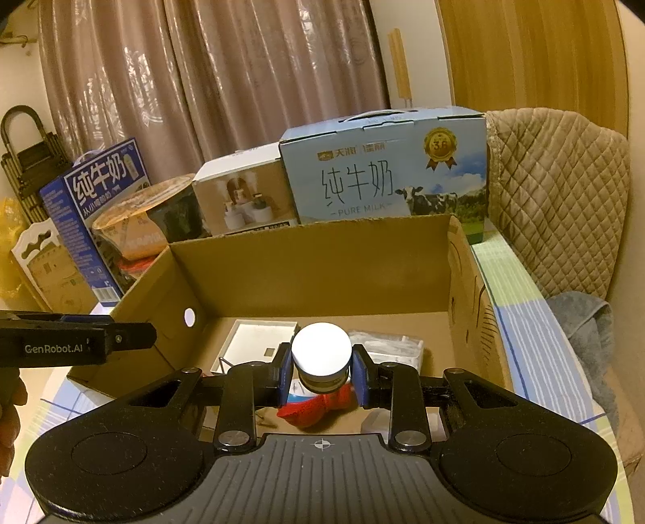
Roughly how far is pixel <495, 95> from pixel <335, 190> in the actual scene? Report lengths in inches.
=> Estimated: 14.2 inches.
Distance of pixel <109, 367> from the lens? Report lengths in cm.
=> Close to 23.3 centimetres.
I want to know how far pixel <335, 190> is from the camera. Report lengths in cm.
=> That's 37.1 centimetres.
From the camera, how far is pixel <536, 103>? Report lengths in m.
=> Roughly 0.381 metres from the viewpoint.
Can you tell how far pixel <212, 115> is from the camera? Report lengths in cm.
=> Its depth is about 114.4 centimetres.
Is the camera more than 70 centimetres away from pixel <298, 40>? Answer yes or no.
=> Yes.
